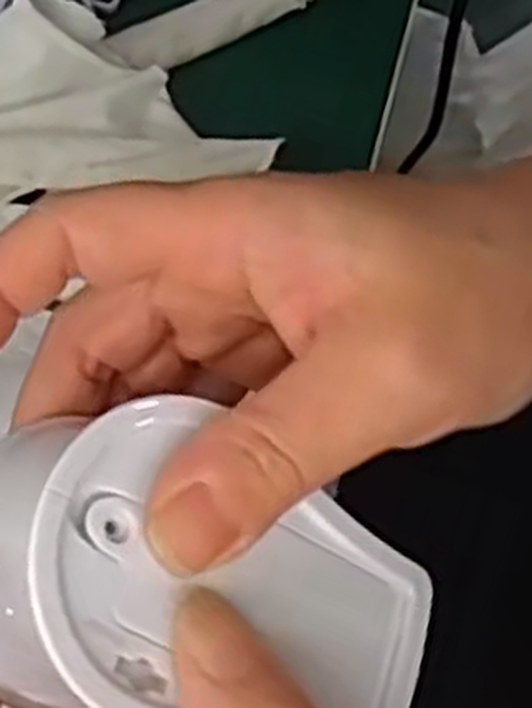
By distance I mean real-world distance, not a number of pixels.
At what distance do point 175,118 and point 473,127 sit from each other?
0.493 meters

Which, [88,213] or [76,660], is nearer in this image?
[76,660]

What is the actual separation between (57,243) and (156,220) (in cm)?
2.2

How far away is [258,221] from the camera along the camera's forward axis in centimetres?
23.1

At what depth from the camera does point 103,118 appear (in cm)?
37.5

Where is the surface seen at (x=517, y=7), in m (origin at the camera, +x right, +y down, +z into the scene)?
(0.206, -0.283, 0.925)

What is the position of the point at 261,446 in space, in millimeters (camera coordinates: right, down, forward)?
(-1, 17, 220)

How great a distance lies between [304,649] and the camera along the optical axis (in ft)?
0.768

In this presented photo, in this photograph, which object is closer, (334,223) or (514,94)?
(334,223)

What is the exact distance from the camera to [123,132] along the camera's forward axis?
37.9 centimetres

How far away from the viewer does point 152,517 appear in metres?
0.214

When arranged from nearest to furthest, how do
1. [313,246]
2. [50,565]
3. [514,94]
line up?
[50,565], [313,246], [514,94]

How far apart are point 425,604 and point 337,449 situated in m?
0.049

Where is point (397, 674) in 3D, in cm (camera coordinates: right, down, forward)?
(2.6, 6.5, 24.5)

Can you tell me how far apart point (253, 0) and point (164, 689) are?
27.0cm

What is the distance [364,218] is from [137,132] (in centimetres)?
16.8

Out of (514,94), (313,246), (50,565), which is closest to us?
(50,565)

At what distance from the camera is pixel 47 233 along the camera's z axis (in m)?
0.234

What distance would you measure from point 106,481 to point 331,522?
0.052 metres

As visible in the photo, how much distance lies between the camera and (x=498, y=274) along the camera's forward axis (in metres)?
0.233

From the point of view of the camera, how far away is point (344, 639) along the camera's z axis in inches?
9.46

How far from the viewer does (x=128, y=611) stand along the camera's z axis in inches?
8.57

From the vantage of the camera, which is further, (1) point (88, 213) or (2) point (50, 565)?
(1) point (88, 213)
